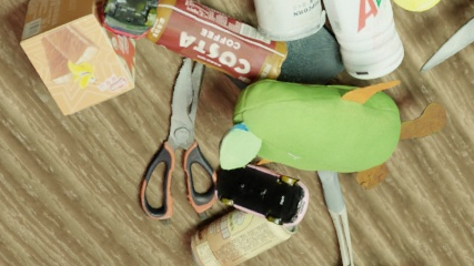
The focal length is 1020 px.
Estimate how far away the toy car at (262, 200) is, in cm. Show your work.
Endpoints: (216, 177), (307, 209)
Physical size ≈ 10.8 cm
Size in the image = sqrt((307 - 216)^2 + (209 - 177)^2) = 96 px
Depth = focal length * physical size / size in the image = 1020 * 10.8 / 96 = 114.8 cm
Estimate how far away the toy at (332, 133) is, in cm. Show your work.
Endpoints: (229, 128), (440, 130)
Physical size ≈ 22.3 cm
Size in the image = sqrt((440 - 229)^2 + (130 - 128)^2) = 211 px
Depth = focal length * physical size / size in the image = 1020 * 22.3 / 211 = 107.8 cm
